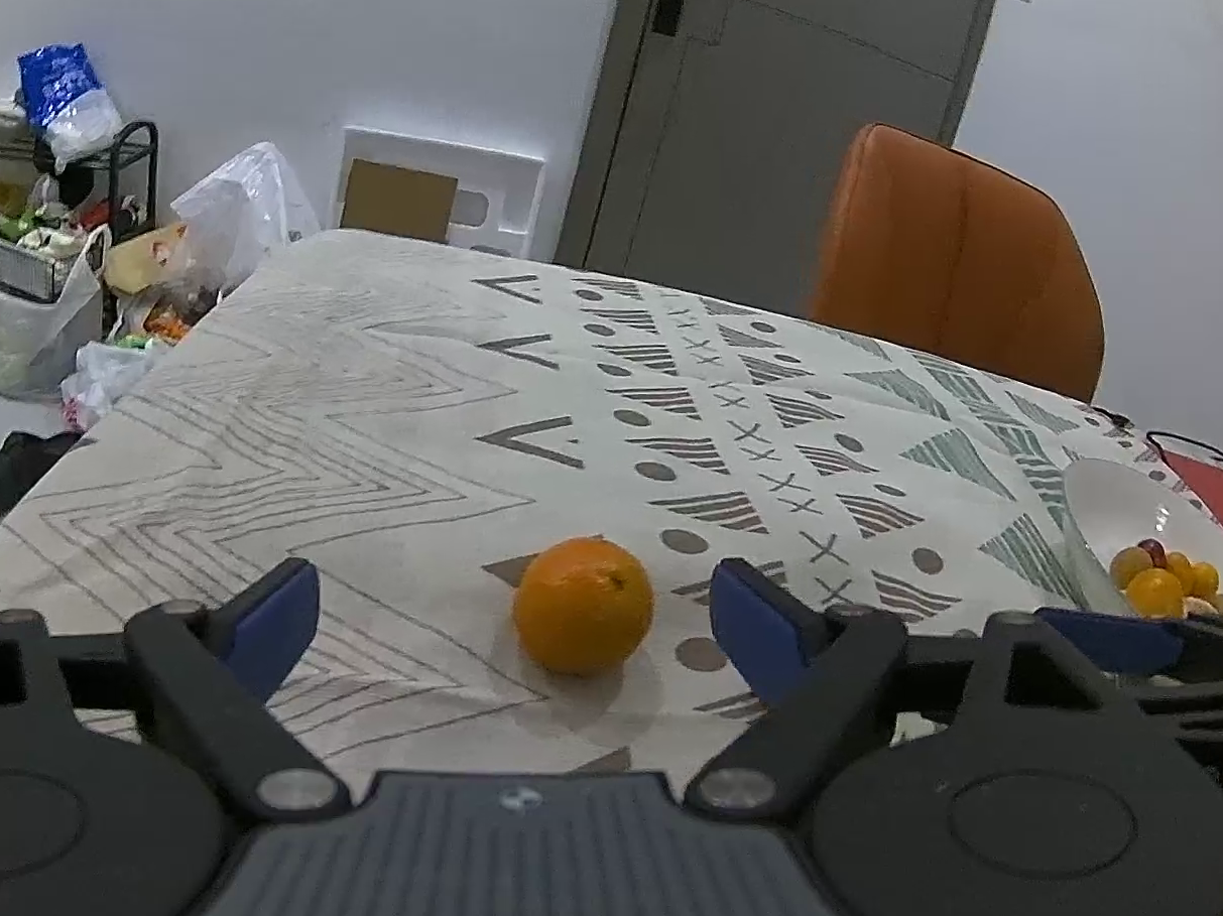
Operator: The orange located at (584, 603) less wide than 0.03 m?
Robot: Nope.
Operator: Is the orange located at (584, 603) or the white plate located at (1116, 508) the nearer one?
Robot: The orange.
